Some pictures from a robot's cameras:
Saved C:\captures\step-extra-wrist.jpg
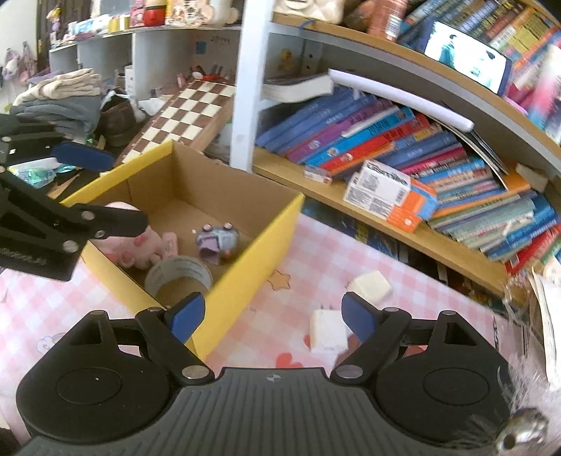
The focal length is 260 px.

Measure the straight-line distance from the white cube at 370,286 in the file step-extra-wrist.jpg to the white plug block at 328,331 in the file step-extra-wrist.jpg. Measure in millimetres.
102mm
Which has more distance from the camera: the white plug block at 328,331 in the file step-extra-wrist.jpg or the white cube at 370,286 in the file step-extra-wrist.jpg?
the white cube
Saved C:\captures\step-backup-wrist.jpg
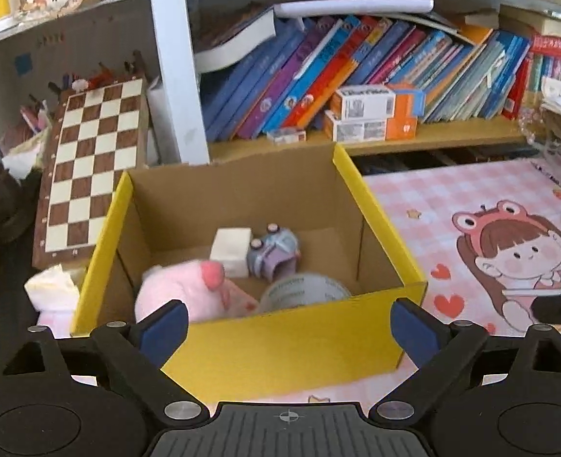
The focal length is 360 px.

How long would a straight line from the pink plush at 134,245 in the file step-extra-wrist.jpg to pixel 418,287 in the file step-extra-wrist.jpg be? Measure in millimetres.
441mm
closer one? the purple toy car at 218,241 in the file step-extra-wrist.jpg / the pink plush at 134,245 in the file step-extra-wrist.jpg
the pink plush
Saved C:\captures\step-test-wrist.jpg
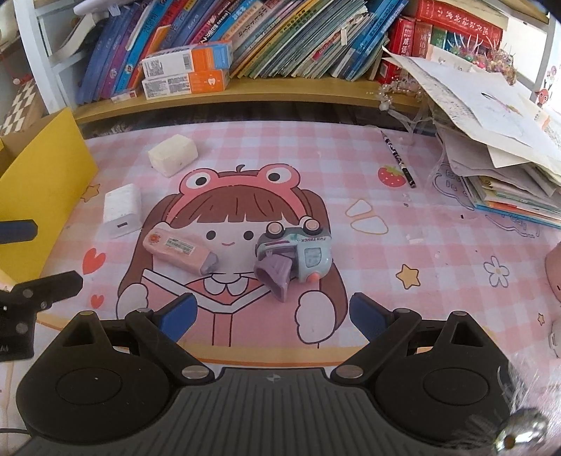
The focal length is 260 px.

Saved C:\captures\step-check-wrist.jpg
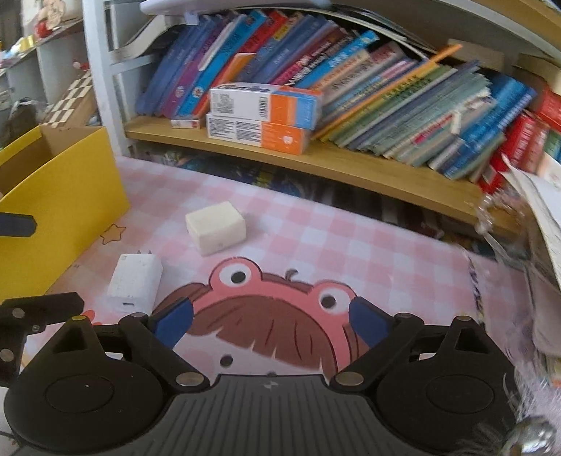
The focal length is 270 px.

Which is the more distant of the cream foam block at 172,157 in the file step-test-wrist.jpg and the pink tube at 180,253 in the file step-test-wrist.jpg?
the cream foam block
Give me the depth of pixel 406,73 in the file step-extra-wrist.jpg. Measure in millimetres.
448mm
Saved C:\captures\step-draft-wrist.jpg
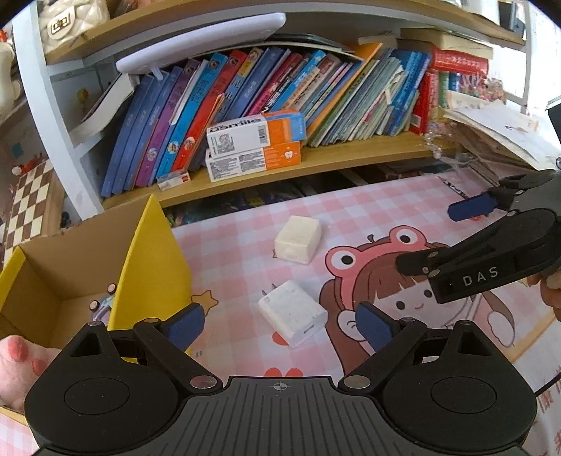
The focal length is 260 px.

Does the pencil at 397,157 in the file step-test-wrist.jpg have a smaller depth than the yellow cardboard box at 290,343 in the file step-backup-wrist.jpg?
no
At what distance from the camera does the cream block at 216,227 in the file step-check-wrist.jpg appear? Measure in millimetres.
262mm
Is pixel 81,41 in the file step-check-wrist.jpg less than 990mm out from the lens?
yes
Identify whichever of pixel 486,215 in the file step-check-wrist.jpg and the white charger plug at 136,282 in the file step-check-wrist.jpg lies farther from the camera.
pixel 486,215 in the file step-check-wrist.jpg
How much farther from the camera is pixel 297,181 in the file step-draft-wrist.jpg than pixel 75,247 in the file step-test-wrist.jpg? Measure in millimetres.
329mm
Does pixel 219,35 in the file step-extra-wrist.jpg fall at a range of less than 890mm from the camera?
yes
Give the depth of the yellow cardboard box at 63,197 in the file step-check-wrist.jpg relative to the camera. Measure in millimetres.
216mm
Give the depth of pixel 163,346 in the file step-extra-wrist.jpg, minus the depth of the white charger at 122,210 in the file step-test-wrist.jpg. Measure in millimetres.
-177mm
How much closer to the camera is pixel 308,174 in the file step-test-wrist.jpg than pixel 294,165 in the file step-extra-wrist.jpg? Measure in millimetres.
225mm
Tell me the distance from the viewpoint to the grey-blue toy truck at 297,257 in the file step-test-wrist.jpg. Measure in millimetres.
192mm
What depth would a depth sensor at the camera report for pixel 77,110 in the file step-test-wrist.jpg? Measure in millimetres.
415mm
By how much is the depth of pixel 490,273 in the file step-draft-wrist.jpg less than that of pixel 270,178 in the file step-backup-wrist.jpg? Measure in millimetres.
291mm
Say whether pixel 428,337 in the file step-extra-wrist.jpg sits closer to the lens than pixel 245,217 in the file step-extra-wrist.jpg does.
yes
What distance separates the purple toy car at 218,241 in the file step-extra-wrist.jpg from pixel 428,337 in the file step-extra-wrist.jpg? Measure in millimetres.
311mm
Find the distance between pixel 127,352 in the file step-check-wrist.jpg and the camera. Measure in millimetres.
71mm
